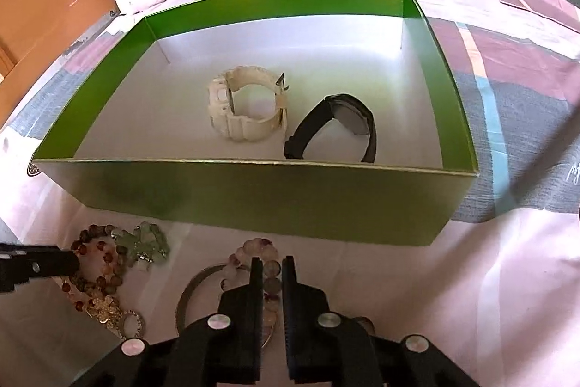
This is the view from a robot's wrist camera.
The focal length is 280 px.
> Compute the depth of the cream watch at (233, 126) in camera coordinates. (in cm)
19.4 centimetres.
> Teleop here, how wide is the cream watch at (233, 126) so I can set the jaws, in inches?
2.1 inches.
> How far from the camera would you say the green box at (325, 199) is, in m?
0.120 metres.
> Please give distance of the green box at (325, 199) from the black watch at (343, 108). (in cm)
8.2 centimetres.
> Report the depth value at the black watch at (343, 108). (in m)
0.173 metres.
